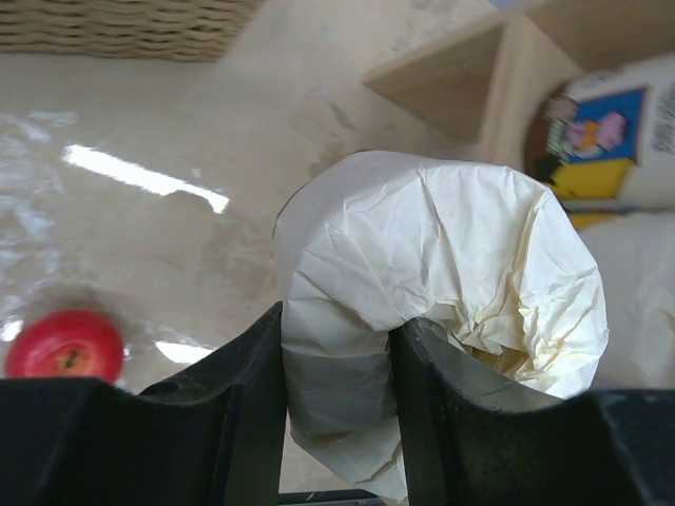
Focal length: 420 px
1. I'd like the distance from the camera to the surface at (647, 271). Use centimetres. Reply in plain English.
Roughly 22.7 centimetres.
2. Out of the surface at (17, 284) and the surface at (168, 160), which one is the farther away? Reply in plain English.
The surface at (168, 160) sits farther back.
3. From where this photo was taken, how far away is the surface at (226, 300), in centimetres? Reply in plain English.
About 42.6 centimetres from the camera.
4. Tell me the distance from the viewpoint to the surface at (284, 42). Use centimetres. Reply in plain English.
The camera is 43.2 centimetres from the surface at (284, 42).
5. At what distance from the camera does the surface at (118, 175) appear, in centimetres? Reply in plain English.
Maybe 36.3 centimetres.
